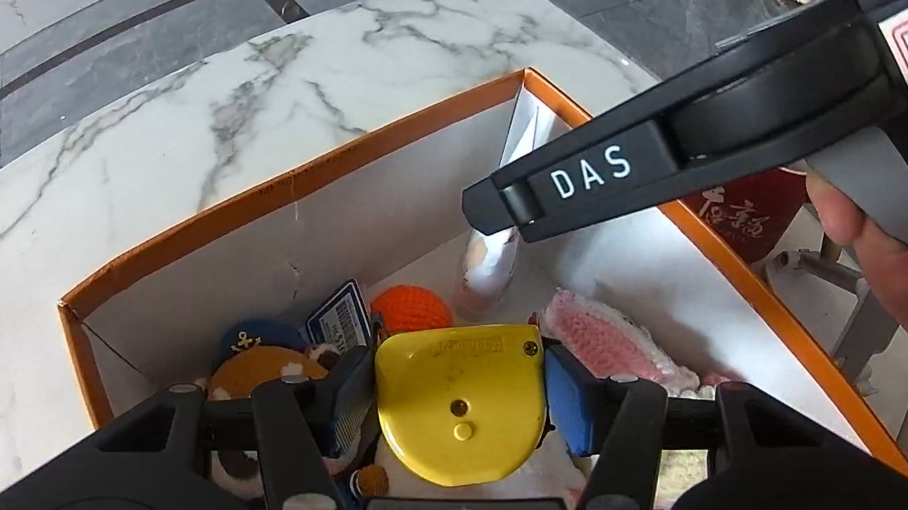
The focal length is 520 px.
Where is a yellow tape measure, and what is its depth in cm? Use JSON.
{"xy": [459, 407], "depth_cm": 12.3}
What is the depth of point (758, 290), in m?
0.16
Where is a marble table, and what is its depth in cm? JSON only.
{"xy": [184, 104], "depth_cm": 33.0}
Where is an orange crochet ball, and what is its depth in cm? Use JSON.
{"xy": [412, 310], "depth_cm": 22.5}
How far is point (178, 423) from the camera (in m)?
0.07
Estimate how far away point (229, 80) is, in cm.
34.8
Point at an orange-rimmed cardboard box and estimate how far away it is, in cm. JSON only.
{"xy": [296, 186], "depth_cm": 17.1}
